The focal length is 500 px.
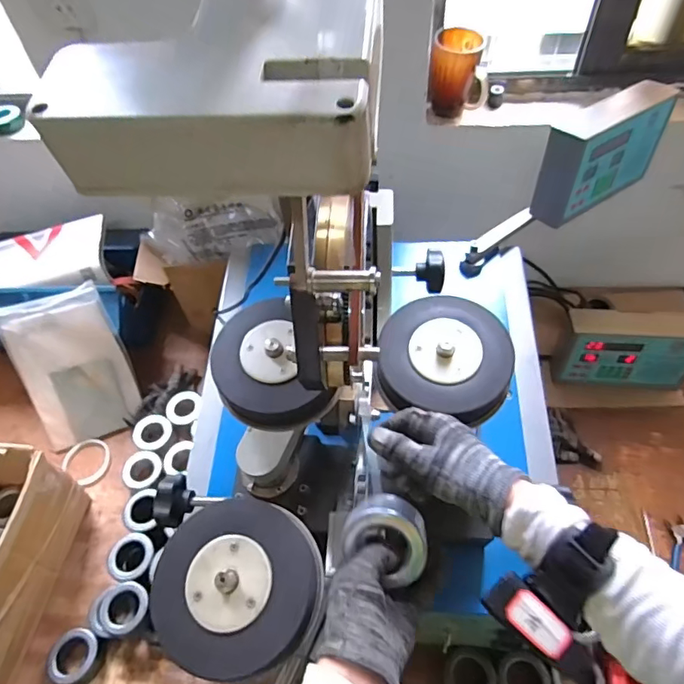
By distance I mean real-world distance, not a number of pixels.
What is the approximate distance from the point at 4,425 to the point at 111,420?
221mm

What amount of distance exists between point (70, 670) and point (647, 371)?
1033mm

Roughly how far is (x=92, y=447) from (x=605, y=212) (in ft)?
3.510

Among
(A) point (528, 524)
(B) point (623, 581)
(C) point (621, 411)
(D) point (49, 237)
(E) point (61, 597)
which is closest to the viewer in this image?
(B) point (623, 581)

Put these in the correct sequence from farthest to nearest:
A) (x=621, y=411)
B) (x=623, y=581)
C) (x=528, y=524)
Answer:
(x=621, y=411), (x=528, y=524), (x=623, y=581)

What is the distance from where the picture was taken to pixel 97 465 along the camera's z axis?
0.903 m

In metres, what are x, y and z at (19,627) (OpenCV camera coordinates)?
(-0.442, 0.391, 0.686)

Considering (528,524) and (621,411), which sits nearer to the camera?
(528,524)

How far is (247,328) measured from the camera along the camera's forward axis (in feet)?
1.724

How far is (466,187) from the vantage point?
2.681ft

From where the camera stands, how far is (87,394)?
0.927 m

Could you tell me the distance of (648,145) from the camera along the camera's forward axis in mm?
787

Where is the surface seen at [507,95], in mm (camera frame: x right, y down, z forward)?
(288, -430, 874)

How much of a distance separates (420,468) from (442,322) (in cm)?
16.7

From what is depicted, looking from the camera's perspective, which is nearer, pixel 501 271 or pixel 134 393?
pixel 501 271

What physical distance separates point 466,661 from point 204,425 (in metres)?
0.475

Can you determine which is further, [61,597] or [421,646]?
[61,597]

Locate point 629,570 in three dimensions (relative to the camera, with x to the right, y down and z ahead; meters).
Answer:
(0.178, 0.142, 0.311)

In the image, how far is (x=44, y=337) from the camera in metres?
0.899

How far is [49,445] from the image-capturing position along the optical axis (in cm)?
90.8

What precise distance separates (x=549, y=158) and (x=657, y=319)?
0.361m

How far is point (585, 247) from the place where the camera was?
1.009 m

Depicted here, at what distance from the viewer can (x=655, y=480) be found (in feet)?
2.744
